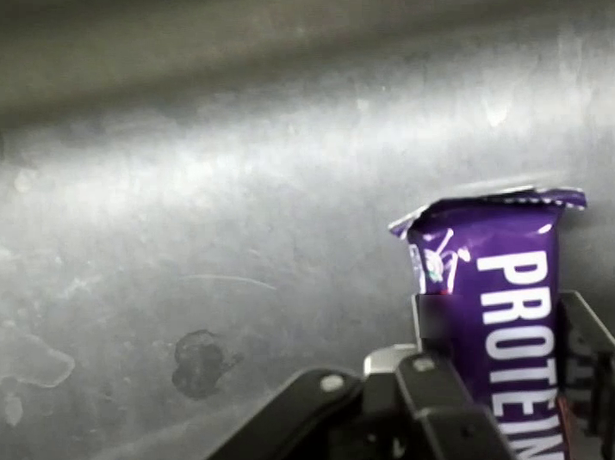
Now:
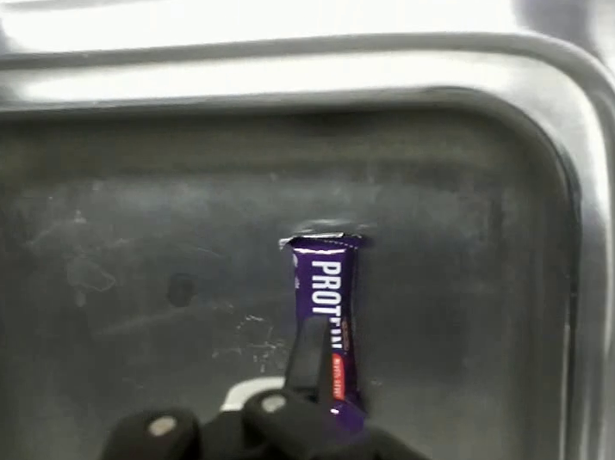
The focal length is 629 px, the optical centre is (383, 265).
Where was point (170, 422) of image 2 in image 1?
on the gripper
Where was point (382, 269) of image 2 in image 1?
[609, 266]
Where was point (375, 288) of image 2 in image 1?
[597, 308]
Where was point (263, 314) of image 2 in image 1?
hidden
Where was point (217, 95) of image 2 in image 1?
out of view
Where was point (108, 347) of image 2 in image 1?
out of view
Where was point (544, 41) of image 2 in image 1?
out of view
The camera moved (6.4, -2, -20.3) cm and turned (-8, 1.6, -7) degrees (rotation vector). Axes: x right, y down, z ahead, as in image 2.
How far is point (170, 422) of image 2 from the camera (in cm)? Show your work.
In image 1: it moves with the camera, so can't triangulate
Depth ≈ 10.8 cm
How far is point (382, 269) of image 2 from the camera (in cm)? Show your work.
In image 1: (609, 266)
Lens distortion: small
Corrected for the turn = (609, 266) rotated by (8, -1.6, 7) degrees = (594, 205)
Shift in x = 594 − 382 = 212 px
Pixels from centre = 594 − 383 = 211 px
Depth = (focal length × move right − pixels from centre × move ahead) / shift = (629 × 6.4 − 211 × (-20.3)) / 212 = (4025.6 − (-4283.3)) / 212 = 8308.9 / 212 = 39.2 cm
